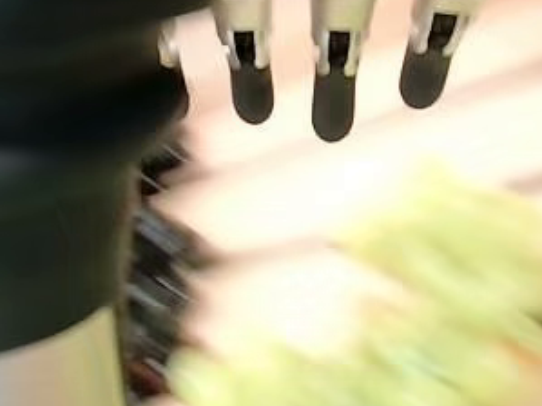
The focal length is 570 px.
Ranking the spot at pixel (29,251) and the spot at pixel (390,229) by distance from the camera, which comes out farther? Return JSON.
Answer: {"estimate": "spot at pixel (390,229)"}
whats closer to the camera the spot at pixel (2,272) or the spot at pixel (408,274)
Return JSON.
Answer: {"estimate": "spot at pixel (2,272)"}
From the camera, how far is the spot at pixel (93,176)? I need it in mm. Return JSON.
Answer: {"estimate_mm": 64}
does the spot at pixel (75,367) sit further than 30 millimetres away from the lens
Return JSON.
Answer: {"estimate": true}
